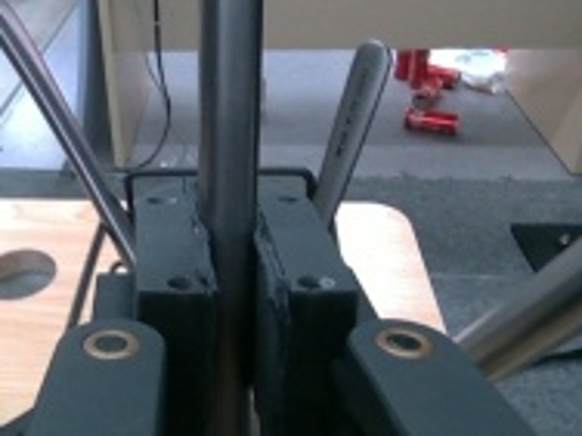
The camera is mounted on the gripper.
Range to the surface at x=323, y=72?

2.31 meters

Measure the straight-line distance from the surface at x=564, y=372 to the surface at x=413, y=255.

0.96 meters

Estimate the real-world distance between the surface at x=100, y=125 and the surface at x=267, y=97.

0.59 meters

When you look at this picture and think about how far things are from the camera, which would you say is nearer, the surface at x=100, y=125 or the surface at x=564, y=372?

The surface at x=564, y=372

The surface at x=267, y=97 or the surface at x=407, y=261: which one is nearer the camera?

The surface at x=407, y=261

Is the separation between the surface at x=7, y=97 and the camera under 3 meters?

Yes

I need to know: is the surface at x=413, y=255 over 0.9 meters from the camera?

No

Next, the distance between the surface at x=7, y=97 and the surface at x=323, y=72.

1.06 meters

